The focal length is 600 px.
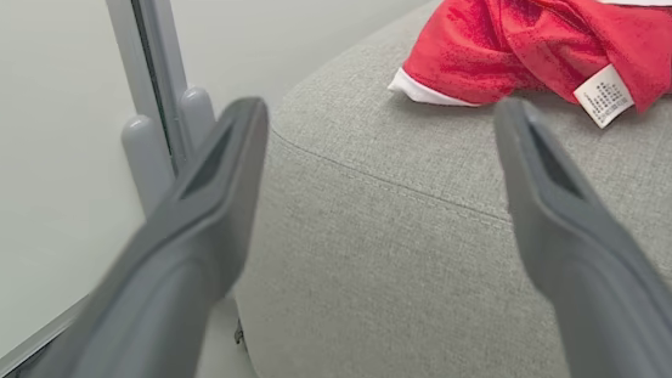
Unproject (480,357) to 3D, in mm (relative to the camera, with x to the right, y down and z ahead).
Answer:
(78, 89, 331)

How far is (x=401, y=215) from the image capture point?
348mm

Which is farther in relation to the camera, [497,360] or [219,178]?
[497,360]

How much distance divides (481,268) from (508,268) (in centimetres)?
1.5

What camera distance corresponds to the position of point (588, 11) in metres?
0.309

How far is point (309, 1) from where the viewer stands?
2.704 ft

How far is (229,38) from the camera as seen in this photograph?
0.736 m

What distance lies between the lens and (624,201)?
29.0 cm

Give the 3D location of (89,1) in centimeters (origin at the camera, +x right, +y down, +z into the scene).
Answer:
(-24.0, -18.3, 58.3)

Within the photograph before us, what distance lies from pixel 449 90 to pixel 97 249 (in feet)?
1.596

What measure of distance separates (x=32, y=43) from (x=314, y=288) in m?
0.363

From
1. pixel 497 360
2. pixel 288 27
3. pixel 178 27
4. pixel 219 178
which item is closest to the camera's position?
pixel 219 178

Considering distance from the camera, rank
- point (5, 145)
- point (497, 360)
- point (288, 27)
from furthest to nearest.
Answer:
point (288, 27), point (5, 145), point (497, 360)

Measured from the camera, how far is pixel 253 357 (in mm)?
514

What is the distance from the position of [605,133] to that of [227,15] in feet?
1.715

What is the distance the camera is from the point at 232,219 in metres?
0.086

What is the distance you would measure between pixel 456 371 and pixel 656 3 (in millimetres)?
237

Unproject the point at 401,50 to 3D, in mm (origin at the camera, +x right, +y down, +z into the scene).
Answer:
(52, -108, 452)

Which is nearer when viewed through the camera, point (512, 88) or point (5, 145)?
point (512, 88)

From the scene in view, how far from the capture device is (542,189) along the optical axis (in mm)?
79

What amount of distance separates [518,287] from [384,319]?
9.4 cm

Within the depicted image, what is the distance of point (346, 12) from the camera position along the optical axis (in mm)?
900

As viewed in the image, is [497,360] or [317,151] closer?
[497,360]
